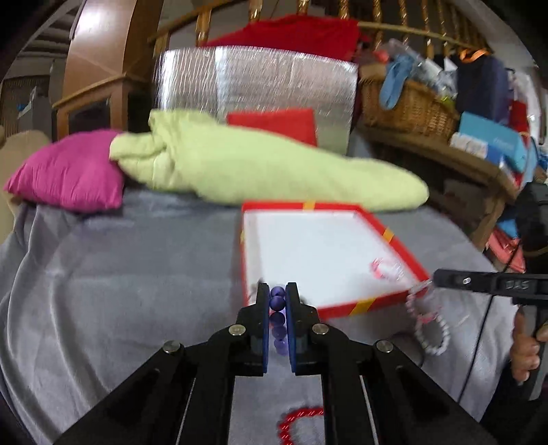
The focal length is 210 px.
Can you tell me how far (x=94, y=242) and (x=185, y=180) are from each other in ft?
0.805

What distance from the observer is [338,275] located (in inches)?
11.40

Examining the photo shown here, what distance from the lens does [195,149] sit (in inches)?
15.29

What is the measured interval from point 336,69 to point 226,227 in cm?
97.7

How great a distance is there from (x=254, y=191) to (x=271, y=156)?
0.084m

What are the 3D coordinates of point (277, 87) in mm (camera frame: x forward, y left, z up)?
(827, -16, 707)

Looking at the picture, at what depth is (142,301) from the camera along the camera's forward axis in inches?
8.84

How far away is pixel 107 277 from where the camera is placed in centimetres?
24.5

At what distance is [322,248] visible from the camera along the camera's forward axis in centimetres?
34.4

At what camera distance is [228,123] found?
34.45 inches

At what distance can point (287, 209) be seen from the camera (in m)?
0.440

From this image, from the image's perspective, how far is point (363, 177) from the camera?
1.564 ft

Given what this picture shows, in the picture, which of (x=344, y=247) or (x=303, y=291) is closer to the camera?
(x=303, y=291)

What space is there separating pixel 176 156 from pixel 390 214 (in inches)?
21.69

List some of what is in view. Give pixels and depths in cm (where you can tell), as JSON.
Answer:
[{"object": "red bead bracelet", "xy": [297, 423]}, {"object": "red box", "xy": [342, 310], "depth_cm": 22.0}, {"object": "purple bead bracelet", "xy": [277, 303]}]

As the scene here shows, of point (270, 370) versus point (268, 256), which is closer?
point (270, 370)

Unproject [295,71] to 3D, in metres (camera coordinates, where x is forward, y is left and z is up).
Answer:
(0.788, -0.102, 0.788)

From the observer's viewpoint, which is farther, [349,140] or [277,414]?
[349,140]
